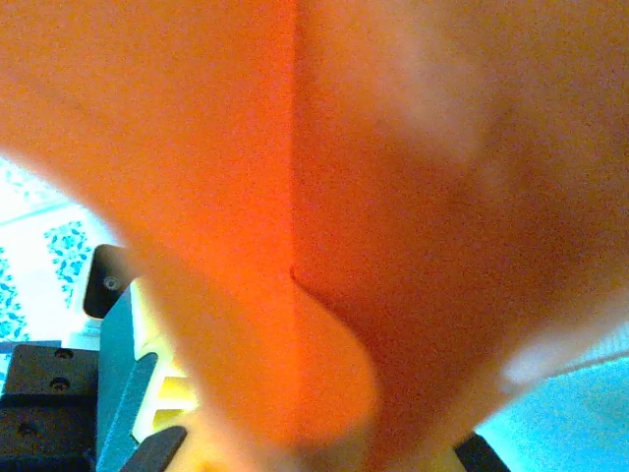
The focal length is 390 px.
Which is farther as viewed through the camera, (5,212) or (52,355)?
(5,212)

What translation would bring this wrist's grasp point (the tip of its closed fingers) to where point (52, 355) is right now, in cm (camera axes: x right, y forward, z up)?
(-10.4, 5.7, -1.0)

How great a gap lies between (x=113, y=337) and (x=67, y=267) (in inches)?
28.15

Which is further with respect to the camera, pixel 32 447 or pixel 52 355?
pixel 52 355

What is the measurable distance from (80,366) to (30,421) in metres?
0.02

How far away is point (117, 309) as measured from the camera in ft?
0.43

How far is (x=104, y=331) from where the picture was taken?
0.14 m

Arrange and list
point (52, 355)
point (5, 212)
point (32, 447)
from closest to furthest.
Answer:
1. point (32, 447)
2. point (52, 355)
3. point (5, 212)

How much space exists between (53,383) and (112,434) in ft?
0.17

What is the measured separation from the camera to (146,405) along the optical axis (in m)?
0.11

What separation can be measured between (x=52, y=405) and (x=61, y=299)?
2.193 feet

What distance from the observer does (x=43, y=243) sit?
2.410 feet

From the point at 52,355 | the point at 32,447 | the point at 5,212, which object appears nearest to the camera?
the point at 32,447

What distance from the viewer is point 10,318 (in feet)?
2.19

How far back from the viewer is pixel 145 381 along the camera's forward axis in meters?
0.11

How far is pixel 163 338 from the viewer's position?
11.0 cm

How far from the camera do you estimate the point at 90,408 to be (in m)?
0.14

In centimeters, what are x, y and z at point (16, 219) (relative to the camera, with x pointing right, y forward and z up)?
(-56.7, 72.6, 3.9)

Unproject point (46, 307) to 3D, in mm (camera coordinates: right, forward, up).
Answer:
(-481, 687, -120)

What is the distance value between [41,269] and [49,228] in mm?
86

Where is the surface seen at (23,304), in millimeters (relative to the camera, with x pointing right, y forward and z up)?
(-520, 682, -114)

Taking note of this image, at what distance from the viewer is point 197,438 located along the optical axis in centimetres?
6.1

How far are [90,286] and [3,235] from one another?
710 mm

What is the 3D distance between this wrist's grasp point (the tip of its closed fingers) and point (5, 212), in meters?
0.84

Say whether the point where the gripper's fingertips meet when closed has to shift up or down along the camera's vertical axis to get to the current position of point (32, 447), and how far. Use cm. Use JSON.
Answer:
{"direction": "down", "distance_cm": 3.3}
